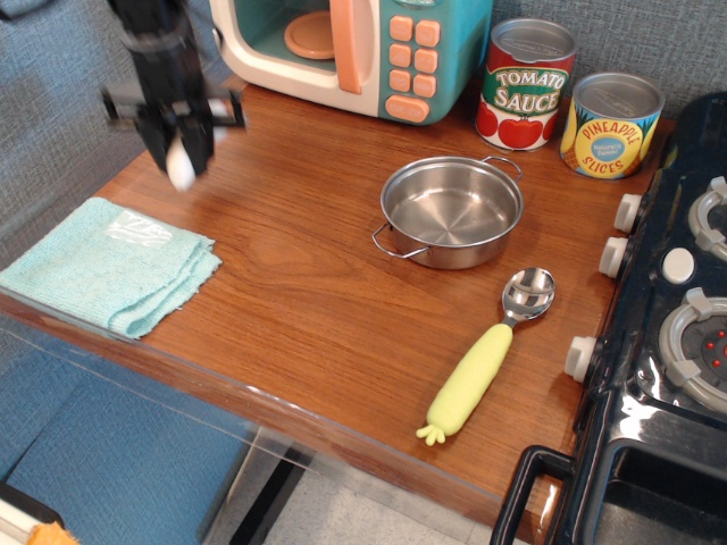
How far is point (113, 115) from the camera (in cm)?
48.6
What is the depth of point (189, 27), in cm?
46.8
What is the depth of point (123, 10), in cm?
41.8
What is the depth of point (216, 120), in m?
0.483
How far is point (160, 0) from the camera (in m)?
0.415
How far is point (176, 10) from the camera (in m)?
0.431
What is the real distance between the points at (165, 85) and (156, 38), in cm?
3.5
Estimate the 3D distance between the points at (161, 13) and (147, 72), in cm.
4.4
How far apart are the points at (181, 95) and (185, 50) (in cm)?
3.1
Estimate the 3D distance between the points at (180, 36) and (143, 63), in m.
0.030
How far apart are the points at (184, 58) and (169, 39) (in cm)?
3.2
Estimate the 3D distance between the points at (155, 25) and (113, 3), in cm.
2.9
